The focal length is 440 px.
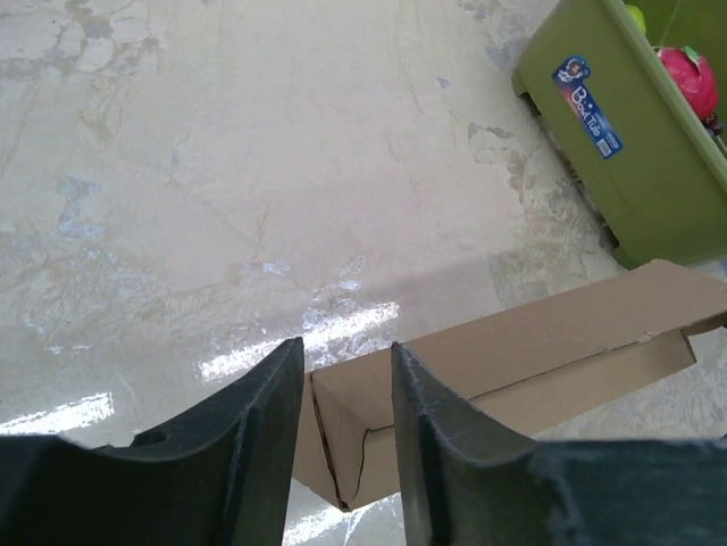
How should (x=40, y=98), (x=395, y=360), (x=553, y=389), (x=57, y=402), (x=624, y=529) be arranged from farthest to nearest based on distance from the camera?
(x=40, y=98), (x=57, y=402), (x=553, y=389), (x=395, y=360), (x=624, y=529)

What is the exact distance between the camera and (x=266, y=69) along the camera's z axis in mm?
462

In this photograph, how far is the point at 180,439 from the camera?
7.0 cm

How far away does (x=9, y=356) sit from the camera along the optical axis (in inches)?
12.30

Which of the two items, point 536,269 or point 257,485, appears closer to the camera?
point 257,485

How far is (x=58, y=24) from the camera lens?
0.40 meters

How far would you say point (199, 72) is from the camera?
17.06 inches

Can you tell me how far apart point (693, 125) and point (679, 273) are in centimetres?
20.7

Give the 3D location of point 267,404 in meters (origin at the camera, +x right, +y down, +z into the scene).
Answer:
(-0.021, 0.027, 0.092)

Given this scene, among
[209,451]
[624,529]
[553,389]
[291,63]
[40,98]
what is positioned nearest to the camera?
[624,529]

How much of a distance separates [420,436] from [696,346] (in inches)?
25.33

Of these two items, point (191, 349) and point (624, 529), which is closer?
point (624, 529)

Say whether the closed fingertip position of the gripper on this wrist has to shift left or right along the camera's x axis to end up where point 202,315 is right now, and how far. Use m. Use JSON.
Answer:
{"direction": "left", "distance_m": 0.131}

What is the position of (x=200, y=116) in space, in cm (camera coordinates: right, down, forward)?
(-16.2, -15.3, 42.0)

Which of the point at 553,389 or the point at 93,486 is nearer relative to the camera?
the point at 93,486

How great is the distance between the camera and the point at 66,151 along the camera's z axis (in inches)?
14.48

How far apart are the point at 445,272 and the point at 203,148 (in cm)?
26.6

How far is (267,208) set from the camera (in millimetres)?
415

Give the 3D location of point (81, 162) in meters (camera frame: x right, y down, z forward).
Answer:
(-0.244, -0.096, 0.369)

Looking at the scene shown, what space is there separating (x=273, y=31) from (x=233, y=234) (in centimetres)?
24.6

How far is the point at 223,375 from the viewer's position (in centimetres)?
35.8

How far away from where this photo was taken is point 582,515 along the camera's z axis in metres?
0.03

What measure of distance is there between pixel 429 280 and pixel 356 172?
5.34 inches

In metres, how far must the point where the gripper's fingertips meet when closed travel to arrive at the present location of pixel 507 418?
0.13

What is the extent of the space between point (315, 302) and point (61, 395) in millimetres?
203

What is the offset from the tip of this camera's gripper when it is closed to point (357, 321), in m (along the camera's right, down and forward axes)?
(-0.004, 0.017, 0.264)

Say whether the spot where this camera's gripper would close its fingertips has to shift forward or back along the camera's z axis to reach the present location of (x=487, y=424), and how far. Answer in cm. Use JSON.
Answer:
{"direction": "back", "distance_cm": 6.8}
